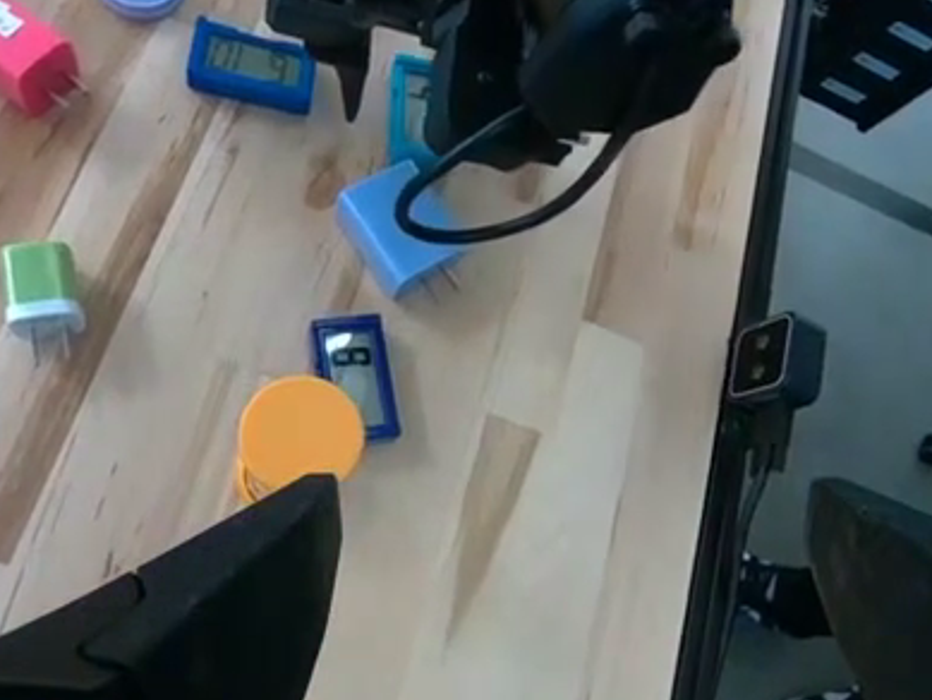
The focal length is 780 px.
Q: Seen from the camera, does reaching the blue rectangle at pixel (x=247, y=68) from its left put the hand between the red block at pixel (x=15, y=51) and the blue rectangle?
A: Yes
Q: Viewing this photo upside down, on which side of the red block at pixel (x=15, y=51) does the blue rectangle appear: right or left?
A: Left
